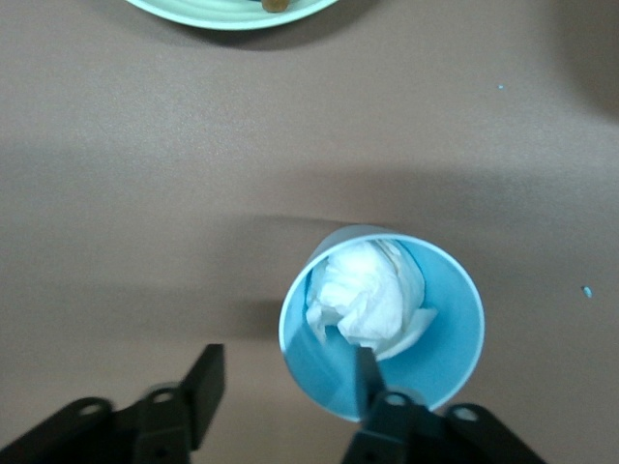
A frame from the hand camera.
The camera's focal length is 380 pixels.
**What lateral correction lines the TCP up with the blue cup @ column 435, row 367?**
6.2 centimeters right

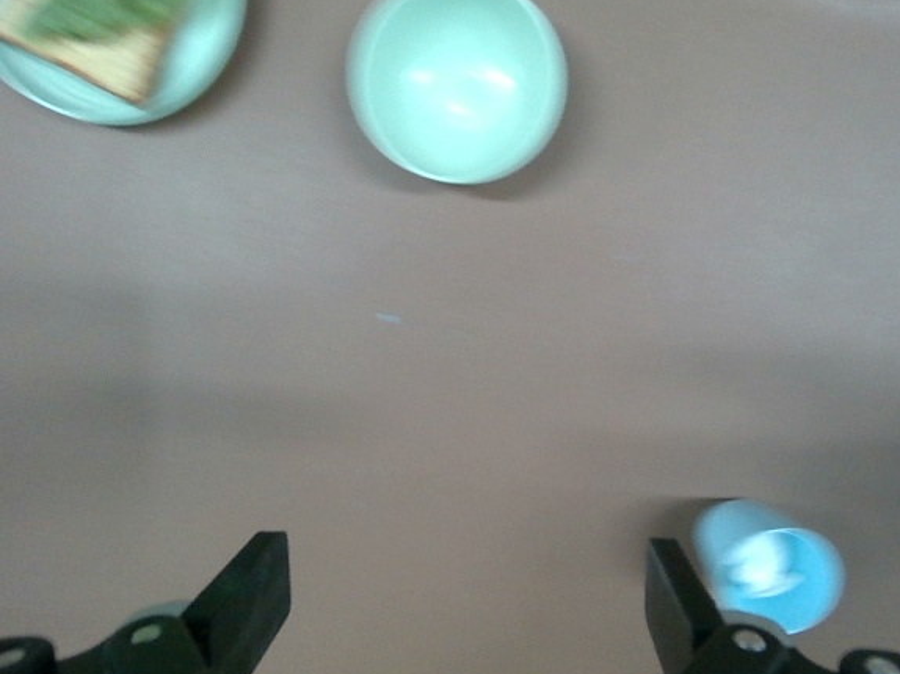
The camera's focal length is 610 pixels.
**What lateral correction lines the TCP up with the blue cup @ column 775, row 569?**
20.5 centimeters right

